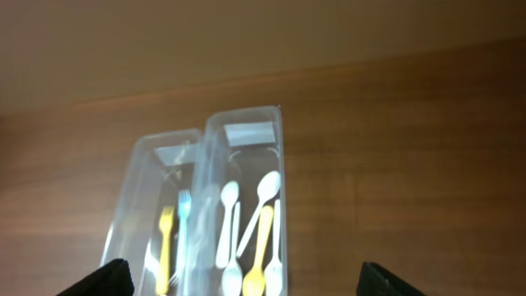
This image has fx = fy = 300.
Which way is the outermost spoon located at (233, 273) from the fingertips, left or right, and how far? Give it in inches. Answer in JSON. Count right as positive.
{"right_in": -0.7}
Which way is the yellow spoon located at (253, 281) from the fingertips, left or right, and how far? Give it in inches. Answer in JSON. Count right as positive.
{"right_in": 0.5}
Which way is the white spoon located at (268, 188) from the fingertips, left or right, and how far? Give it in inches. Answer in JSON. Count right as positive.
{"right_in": 1.6}
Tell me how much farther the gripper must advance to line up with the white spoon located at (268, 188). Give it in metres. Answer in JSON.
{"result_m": 0.397}
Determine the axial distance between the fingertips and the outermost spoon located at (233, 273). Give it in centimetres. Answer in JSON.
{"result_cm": 28.2}
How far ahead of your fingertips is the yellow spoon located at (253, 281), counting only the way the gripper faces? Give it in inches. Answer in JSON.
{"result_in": 10.4}
